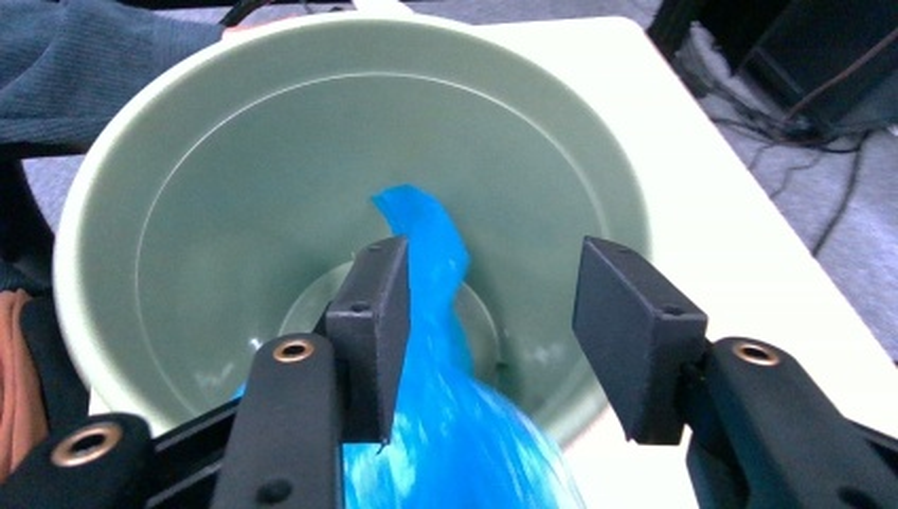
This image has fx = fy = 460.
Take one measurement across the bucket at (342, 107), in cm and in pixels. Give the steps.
True span ≈ 20.5 cm
Opposite edges: (65, 217), (647, 233)
Apparent span = √((647 − 65)² + (233 − 217)²) = 582 px
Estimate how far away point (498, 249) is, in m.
0.268
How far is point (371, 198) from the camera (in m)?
0.263
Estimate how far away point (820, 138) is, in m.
1.432
